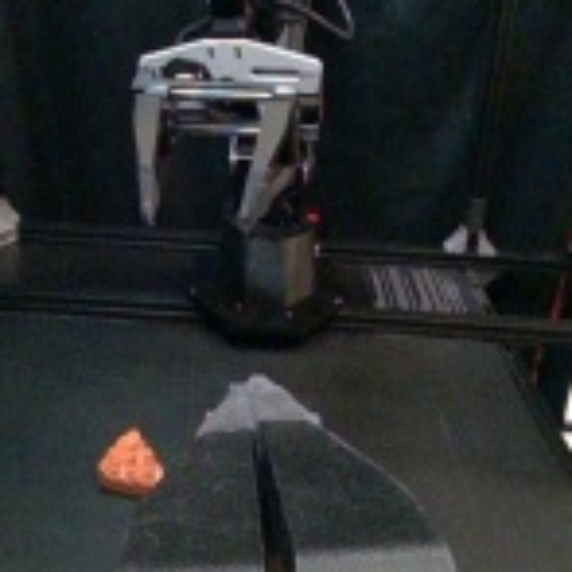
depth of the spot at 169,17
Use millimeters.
The camera is 956 mm from the spot at 169,17.

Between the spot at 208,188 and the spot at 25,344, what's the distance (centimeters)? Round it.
Roughly 41 cm in a straight line.

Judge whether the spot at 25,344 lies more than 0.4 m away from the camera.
yep

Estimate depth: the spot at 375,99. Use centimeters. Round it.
Roughly 100 cm.

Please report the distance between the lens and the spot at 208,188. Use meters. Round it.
Estimated at 1.05 m.

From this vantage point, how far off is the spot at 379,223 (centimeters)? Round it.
106 cm, roughly.

